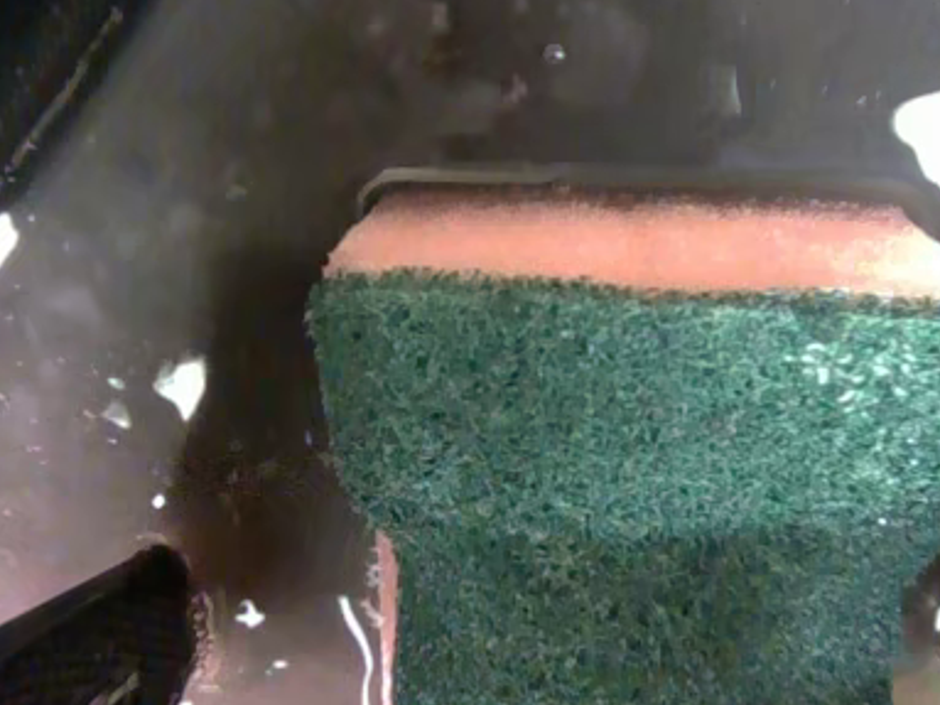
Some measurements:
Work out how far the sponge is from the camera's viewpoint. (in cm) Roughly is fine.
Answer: 7
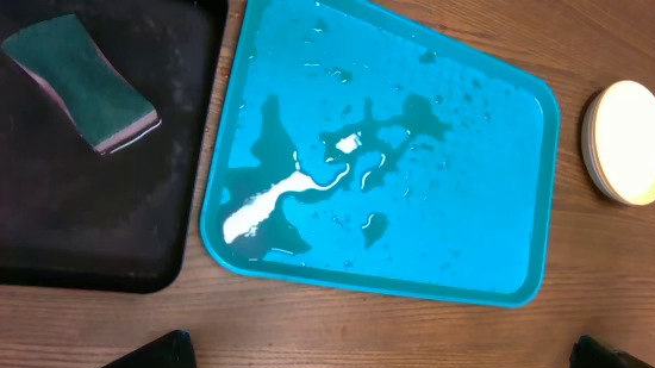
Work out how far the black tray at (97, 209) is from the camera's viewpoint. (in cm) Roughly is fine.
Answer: 32
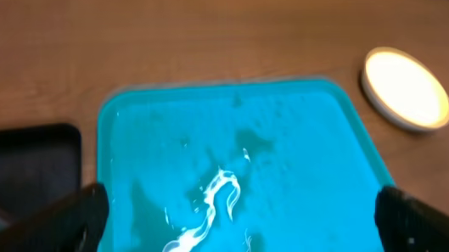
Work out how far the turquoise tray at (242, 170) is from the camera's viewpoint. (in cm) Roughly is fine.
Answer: 39
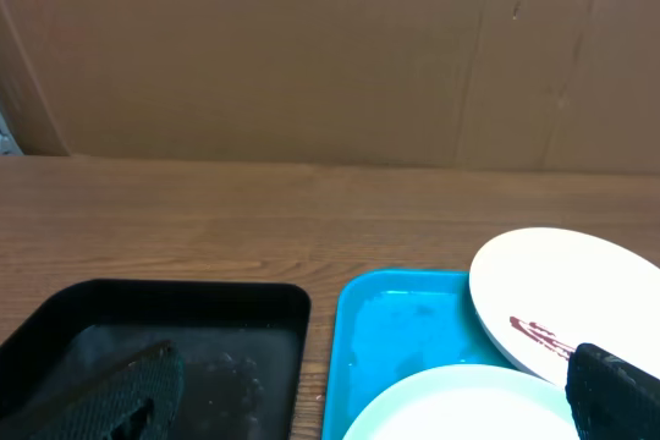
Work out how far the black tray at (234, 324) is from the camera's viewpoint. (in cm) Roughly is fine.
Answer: 31
